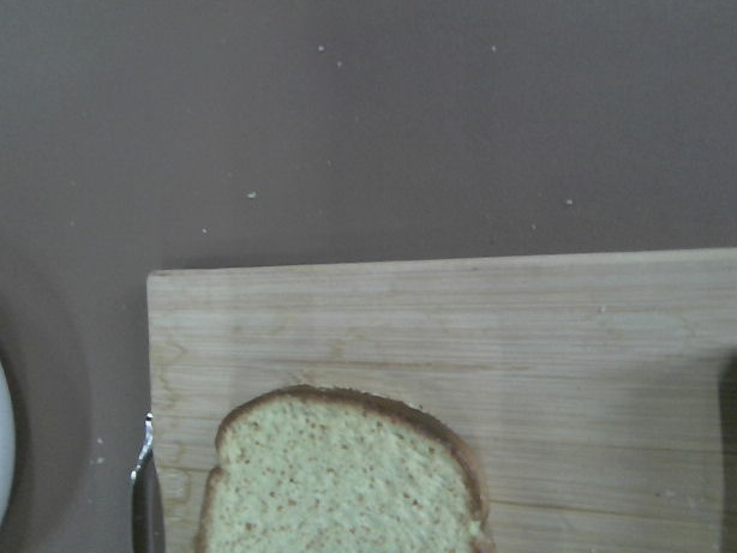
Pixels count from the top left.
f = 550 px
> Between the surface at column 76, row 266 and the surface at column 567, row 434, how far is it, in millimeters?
239
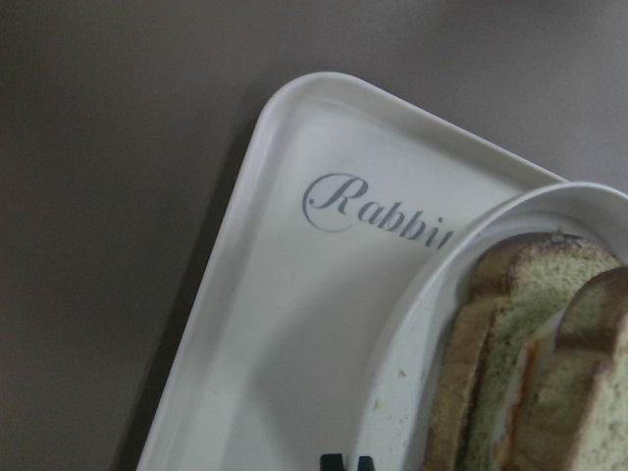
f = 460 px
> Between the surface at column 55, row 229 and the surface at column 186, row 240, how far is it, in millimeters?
47
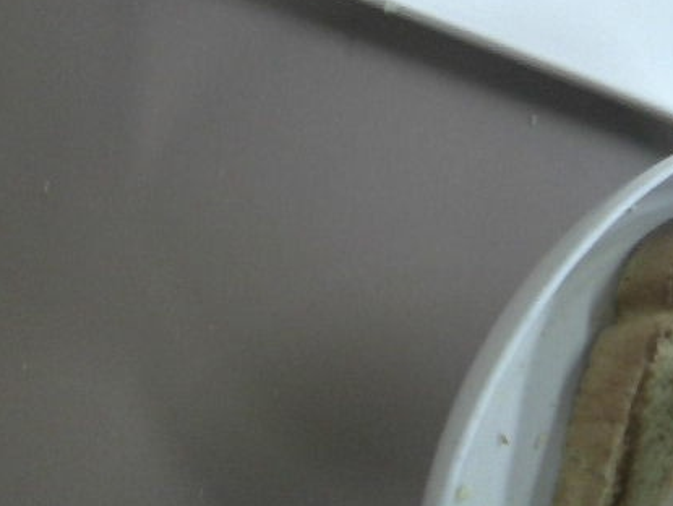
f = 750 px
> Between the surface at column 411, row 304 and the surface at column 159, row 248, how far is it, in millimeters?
84
